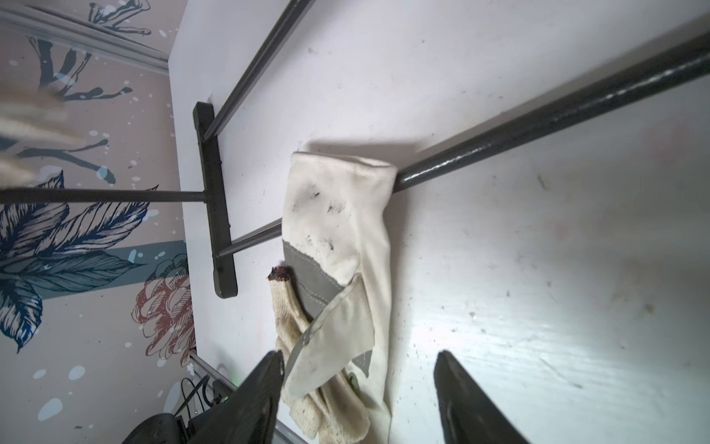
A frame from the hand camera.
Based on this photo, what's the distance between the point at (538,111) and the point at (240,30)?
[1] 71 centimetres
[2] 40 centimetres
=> 2
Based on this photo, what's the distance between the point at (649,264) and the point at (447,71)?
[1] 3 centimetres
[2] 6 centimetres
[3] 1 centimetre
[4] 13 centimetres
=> 4
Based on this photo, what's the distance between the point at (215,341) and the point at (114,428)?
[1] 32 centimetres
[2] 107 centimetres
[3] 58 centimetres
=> 1
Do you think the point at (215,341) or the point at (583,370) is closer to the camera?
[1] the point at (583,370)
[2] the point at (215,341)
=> 1
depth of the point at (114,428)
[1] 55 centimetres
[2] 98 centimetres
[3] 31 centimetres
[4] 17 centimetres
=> 1
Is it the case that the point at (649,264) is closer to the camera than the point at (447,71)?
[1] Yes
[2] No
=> 1
